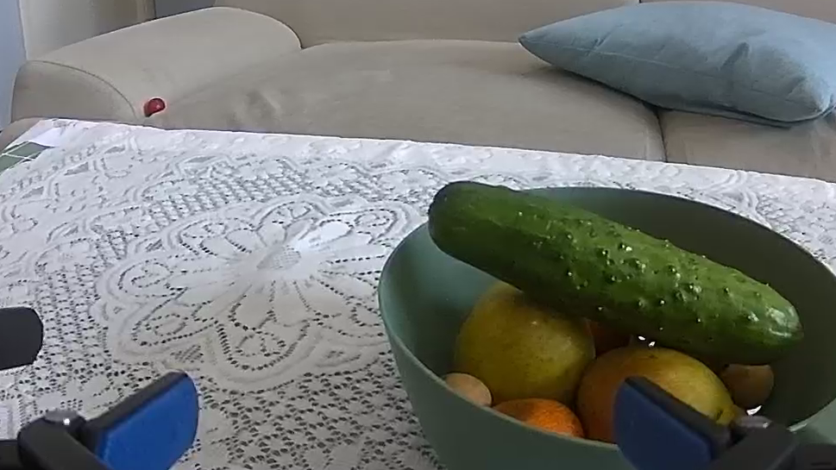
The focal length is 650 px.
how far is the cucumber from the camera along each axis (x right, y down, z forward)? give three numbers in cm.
(6.2, 1.3, 23.1)

